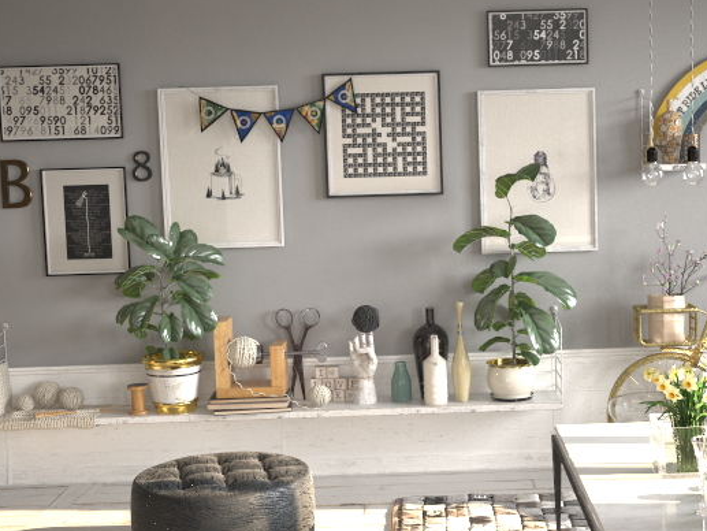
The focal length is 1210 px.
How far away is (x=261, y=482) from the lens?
4.75 meters

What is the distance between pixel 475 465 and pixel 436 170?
1.50 meters

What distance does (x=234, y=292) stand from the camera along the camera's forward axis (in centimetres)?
610

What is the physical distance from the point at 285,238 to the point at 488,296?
3.49 feet

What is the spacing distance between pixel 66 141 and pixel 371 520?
7.86 ft

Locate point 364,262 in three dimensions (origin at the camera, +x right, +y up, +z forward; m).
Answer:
(0.06, 0.02, 6.04)

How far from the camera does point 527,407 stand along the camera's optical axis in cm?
576

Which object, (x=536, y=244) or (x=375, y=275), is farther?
(x=375, y=275)

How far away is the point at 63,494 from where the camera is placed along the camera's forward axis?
601 centimetres

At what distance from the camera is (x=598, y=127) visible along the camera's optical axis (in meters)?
5.91

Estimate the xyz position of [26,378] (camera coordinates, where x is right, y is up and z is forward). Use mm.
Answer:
(-1625, -563, 6200)

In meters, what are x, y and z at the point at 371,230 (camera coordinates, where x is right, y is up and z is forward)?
(0.09, 0.17, 6.02)

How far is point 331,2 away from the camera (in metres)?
5.93

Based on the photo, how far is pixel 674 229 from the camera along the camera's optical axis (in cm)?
593

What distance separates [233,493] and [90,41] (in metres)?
2.52

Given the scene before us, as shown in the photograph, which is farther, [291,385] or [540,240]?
[291,385]

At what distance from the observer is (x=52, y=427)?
5.89 m

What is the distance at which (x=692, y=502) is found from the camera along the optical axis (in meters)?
3.66

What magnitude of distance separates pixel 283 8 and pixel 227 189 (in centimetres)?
92

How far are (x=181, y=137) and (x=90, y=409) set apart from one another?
139cm

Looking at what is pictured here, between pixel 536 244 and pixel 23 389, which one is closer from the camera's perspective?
pixel 536 244
